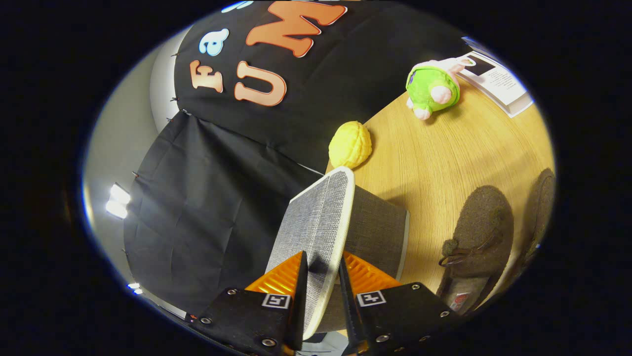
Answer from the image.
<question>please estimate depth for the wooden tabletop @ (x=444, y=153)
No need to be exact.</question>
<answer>Estimated at 24 cm.</answer>
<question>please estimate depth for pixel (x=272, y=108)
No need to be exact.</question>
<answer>Estimated at 76 cm.</answer>
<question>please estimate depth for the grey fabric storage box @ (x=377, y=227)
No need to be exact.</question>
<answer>Estimated at 21 cm.</answer>
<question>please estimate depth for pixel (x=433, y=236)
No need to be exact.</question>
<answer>Estimated at 20 cm.</answer>
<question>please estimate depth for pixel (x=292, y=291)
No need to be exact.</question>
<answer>Estimated at 8 cm.</answer>
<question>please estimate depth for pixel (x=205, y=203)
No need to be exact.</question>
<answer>Estimated at 85 cm.</answer>
